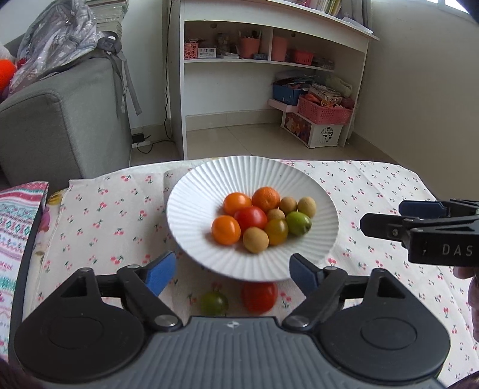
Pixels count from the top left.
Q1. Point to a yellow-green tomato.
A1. (276,231)

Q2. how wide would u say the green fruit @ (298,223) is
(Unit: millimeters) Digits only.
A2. 28

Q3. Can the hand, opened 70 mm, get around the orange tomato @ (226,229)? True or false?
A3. True

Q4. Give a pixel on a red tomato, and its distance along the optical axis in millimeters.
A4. (251,217), 253 mm

